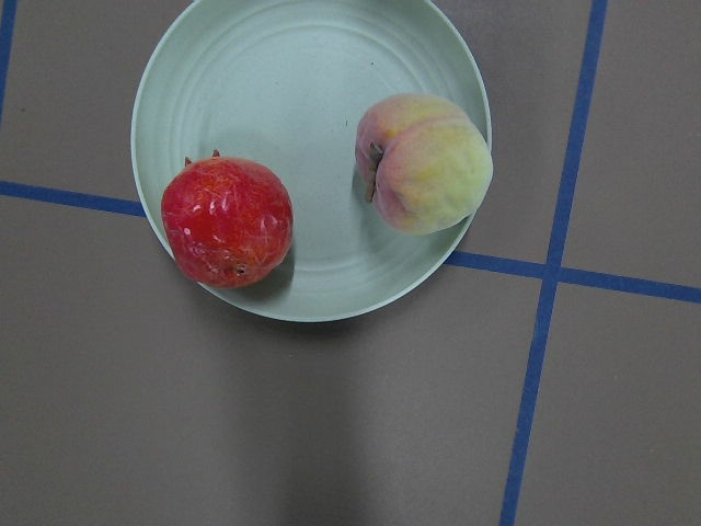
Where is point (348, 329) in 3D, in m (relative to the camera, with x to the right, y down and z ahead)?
(-0.001, 0.048, 0.354)

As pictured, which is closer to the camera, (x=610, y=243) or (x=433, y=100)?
(x=433, y=100)

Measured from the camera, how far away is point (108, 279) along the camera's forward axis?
0.36 m

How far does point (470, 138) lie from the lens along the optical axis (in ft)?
0.88

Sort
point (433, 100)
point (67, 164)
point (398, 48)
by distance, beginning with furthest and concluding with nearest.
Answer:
point (67, 164) → point (398, 48) → point (433, 100)

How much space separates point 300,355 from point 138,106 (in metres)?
0.20

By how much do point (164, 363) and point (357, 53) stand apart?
255 millimetres

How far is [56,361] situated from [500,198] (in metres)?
0.34

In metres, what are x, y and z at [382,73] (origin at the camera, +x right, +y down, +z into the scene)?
(0.022, -0.126, 0.339)

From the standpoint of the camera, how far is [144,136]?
32.9cm

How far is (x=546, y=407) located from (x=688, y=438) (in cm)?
9.8

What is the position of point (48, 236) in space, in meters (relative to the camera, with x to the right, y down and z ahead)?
(-0.218, -0.018, 0.364)

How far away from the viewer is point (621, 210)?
338 millimetres

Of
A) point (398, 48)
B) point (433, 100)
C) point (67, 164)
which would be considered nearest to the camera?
point (433, 100)

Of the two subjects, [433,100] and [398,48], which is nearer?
[433,100]

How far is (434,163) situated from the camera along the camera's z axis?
0.26 meters

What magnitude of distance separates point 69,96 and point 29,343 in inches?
7.12

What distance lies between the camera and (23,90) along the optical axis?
36.0 centimetres

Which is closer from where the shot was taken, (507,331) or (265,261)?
(265,261)

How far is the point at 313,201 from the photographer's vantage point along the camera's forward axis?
13.61 inches

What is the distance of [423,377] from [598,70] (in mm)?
237

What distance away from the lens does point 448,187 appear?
267 mm

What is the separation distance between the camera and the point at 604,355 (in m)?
0.34
